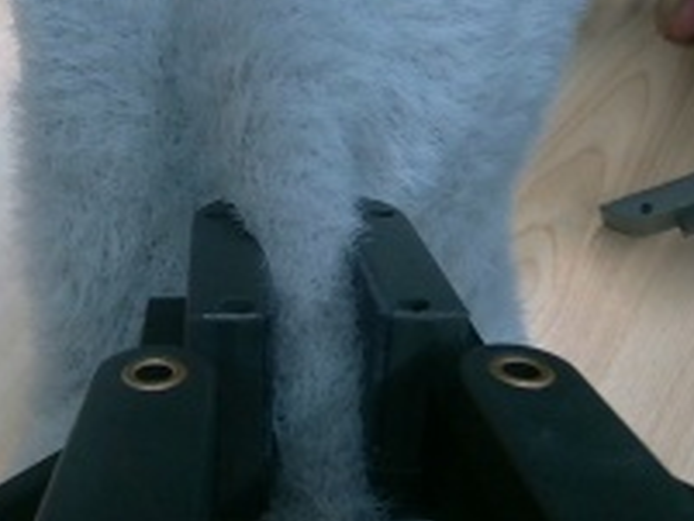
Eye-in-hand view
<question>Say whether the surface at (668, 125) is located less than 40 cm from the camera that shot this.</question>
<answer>yes</answer>
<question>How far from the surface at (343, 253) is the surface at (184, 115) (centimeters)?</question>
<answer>5.1 cm</answer>
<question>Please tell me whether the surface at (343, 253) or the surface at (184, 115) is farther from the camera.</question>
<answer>the surface at (184, 115)</answer>
